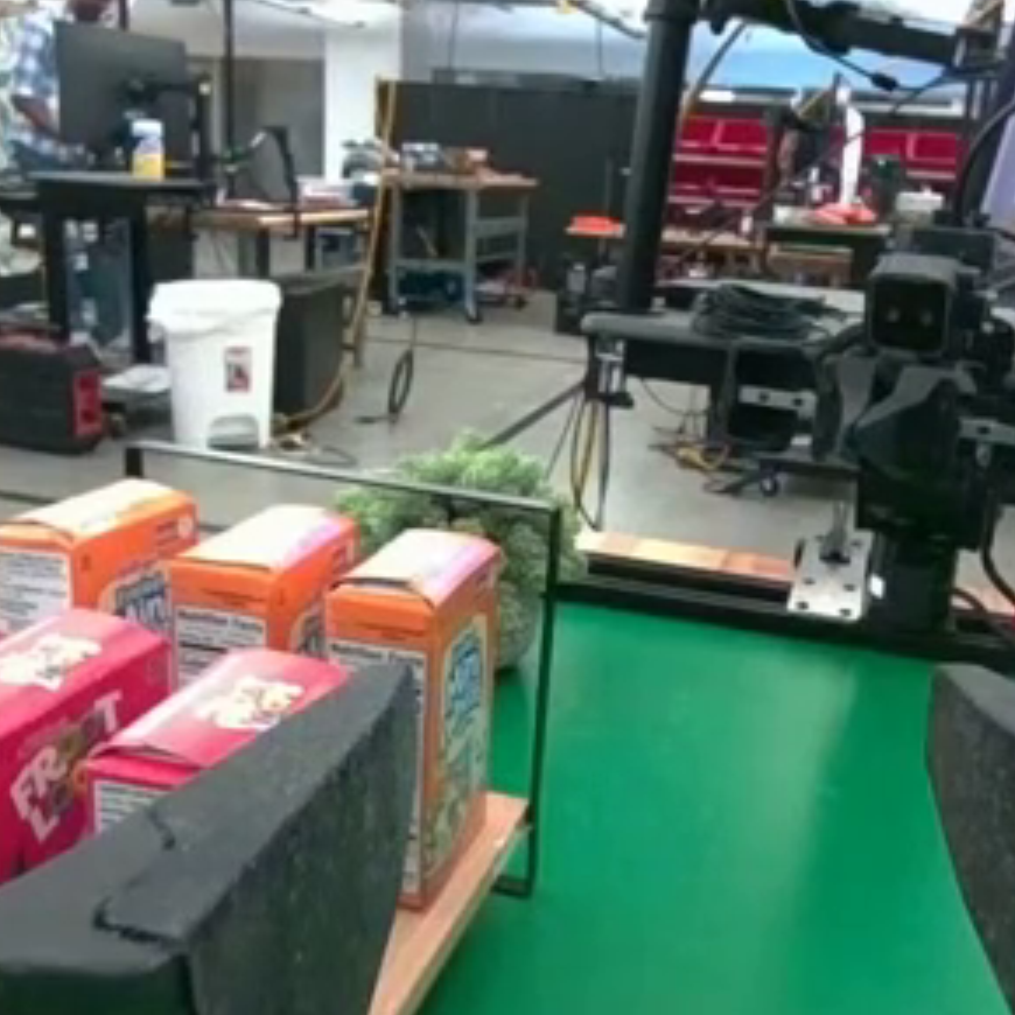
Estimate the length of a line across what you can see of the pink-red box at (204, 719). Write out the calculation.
Physical span ≈ 6.7 cm
Opposite edges: (92, 792), (304, 655)
Apparent span = sqrt((304 - 92)^2 + (792 - 655)^2) = 252 px
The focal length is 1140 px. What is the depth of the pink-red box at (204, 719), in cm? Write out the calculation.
Depth = focal length * physical span / apparent span = 1140 * 6.7 / 252 = 30.3 cm
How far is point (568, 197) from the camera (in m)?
5.961
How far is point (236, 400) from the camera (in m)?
4.107
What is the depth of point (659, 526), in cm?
372.8
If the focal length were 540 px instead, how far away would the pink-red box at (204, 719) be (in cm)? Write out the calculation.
Depth = focal length * physical span / apparent span = 540 * 6.7 / 252 = 14.4 cm
